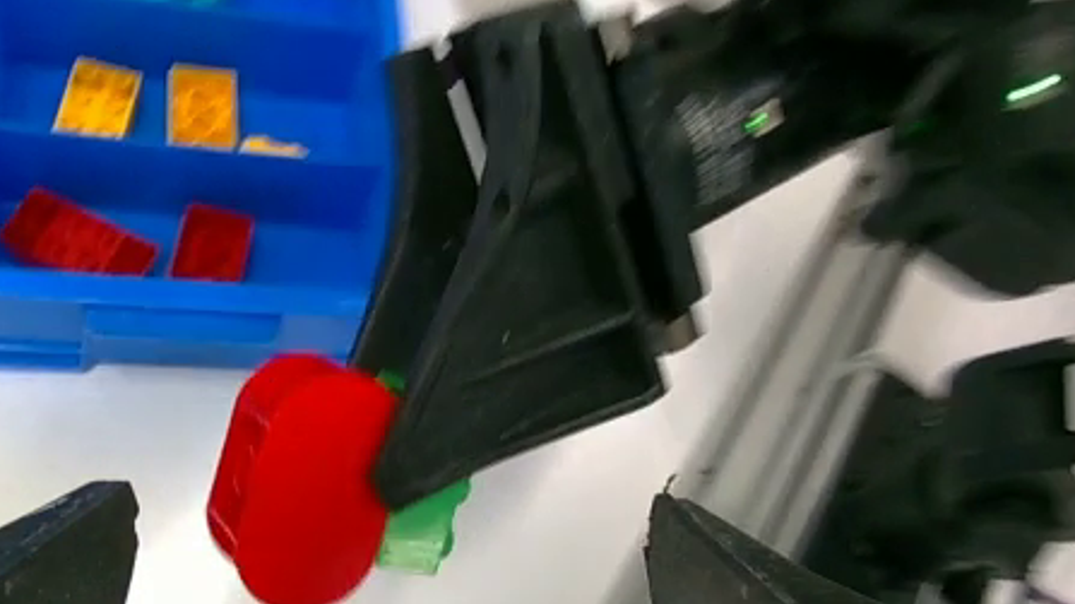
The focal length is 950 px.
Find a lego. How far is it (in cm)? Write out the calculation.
Position in the image: (99, 97)
Edge pixels: (65, 92), (132, 111)
Apparent size = √((132 - 65)² + (111 - 92)²) = 70 px
Actual size ≈ 3.2 cm
Depth = focal length × actual size / apparent size = 950 × 3.2 / 70 = 43.4 cm
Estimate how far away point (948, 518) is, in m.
0.425
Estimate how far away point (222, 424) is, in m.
0.436
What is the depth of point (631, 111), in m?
0.223
